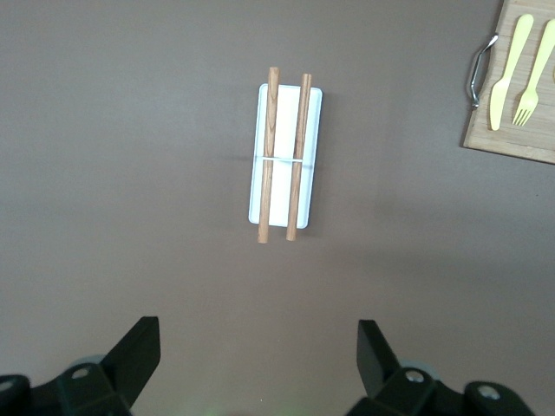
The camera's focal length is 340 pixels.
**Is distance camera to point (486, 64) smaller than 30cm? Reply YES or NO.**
NO.

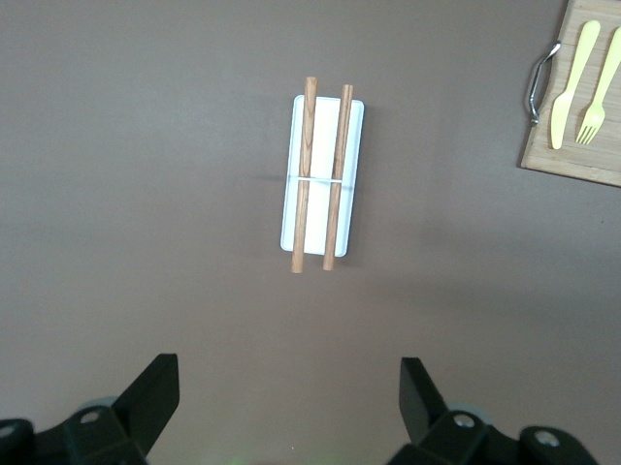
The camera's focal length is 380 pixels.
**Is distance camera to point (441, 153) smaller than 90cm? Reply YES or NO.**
YES.

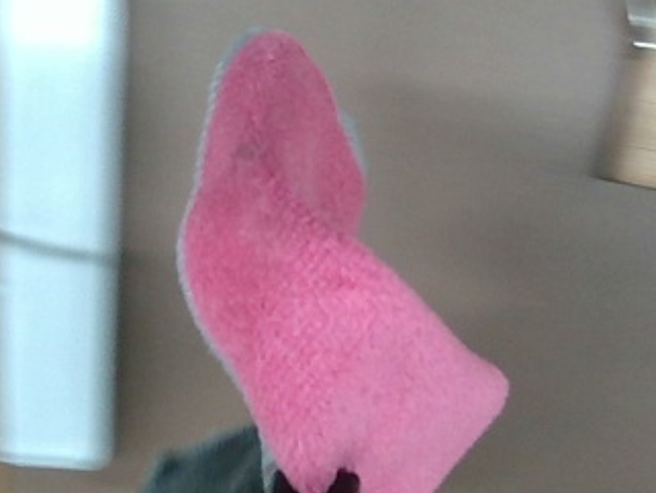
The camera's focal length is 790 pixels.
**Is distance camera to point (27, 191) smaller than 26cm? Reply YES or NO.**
NO.

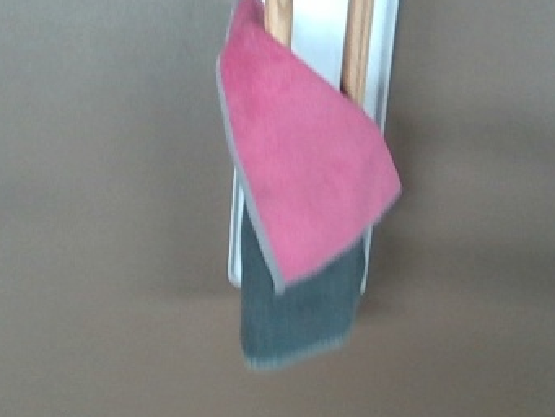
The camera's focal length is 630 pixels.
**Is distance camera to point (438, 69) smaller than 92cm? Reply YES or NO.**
YES.

